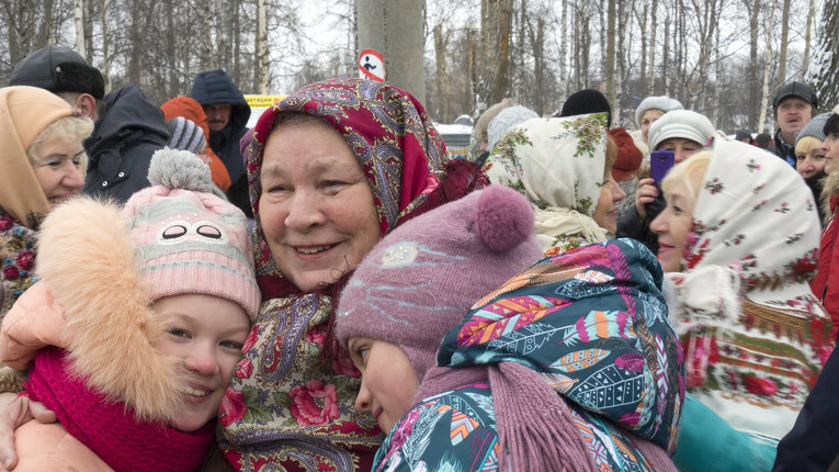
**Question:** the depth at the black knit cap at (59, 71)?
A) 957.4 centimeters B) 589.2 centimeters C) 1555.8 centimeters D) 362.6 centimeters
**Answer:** D

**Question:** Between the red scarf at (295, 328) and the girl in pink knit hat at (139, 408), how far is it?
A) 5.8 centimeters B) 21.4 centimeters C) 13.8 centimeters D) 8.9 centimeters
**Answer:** B

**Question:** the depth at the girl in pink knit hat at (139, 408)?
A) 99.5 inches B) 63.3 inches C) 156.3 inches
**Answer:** B

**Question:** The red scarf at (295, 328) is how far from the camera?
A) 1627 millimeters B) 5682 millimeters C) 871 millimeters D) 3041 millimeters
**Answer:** A

